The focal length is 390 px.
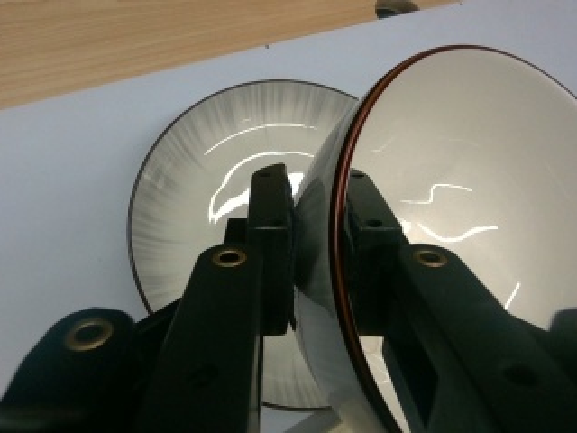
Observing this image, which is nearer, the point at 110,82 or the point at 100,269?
the point at 100,269

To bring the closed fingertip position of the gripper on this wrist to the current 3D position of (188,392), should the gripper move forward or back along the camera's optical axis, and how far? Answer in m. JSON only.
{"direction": "back", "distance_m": 0.061}

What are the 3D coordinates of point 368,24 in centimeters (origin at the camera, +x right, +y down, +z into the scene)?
(6.5, -15.5, 31.5)

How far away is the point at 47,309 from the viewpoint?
0.639 ft

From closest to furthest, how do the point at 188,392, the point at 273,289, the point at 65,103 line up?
the point at 188,392 → the point at 273,289 → the point at 65,103

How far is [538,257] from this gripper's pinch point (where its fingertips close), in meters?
0.079

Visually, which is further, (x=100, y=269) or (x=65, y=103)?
(x=65, y=103)

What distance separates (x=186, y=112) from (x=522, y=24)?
33.3 centimetres

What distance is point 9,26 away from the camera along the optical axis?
262 mm

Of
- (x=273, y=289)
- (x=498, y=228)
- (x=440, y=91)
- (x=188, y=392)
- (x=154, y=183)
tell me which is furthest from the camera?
(x=154, y=183)

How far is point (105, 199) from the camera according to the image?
0.220m

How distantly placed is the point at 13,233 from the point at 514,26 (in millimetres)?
428

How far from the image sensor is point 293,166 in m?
0.248

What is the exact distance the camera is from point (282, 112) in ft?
0.793

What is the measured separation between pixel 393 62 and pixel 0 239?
289 mm

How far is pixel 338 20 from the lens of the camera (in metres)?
0.336

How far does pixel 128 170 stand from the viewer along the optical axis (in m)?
0.229

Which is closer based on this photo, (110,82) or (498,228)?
(498,228)

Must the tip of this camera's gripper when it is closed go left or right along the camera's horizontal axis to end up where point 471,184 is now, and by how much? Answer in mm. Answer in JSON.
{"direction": "right", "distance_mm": 56}

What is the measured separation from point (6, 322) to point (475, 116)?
221 mm

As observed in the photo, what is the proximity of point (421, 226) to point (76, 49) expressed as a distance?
26.2cm

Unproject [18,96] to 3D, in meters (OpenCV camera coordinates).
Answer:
(-0.174, -0.077, 0.248)

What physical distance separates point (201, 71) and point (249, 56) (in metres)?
0.037

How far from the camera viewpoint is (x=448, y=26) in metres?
0.337

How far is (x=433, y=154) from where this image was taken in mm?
122

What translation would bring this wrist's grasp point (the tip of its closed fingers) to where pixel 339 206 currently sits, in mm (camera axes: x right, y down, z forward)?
(7, 3, -29)

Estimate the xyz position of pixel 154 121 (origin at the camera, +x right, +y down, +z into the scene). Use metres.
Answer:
(-0.084, -0.059, 0.243)
